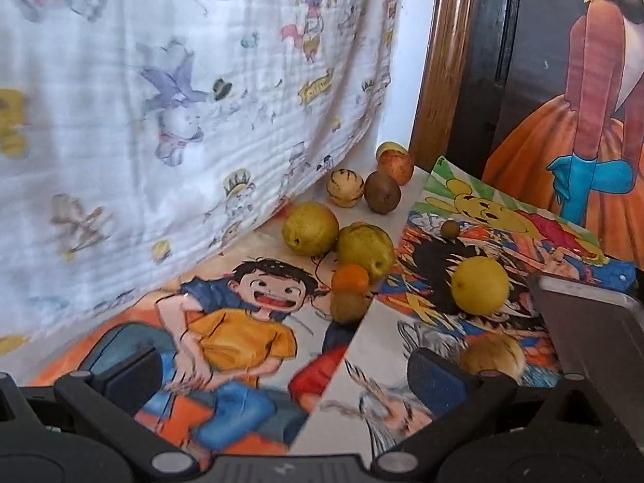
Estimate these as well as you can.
<question>If we want the painted girl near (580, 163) and the kiwi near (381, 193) less likely to touch, which way should the painted girl be nudged sideways in the picture, right or left?</question>
<answer>right</answer>
<question>If the painted girl and the kiwi were towed in a line straight toward the camera, would the kiwi be in front?</question>
<answer>yes</answer>
